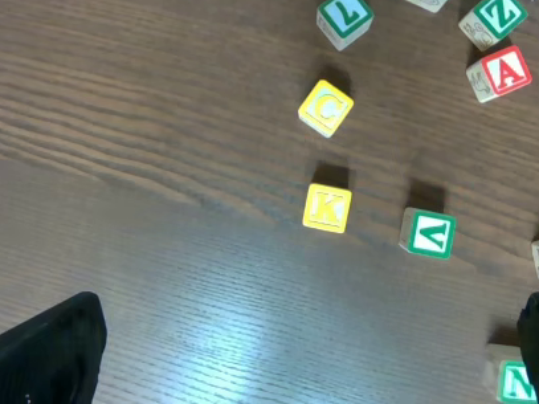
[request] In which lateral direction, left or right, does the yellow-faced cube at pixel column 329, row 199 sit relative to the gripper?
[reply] Right.
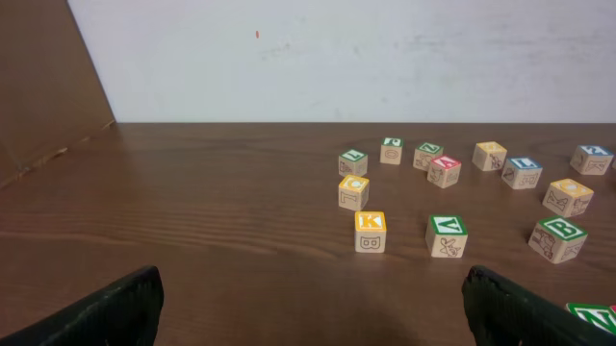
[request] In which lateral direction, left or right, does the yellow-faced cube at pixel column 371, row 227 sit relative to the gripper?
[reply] Right.
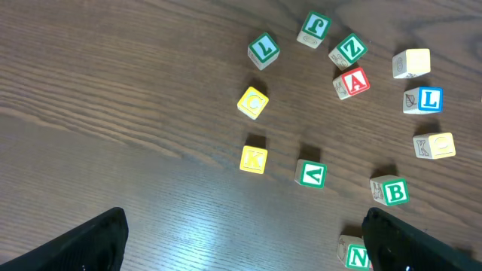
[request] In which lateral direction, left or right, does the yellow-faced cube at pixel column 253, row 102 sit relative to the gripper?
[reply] Right.
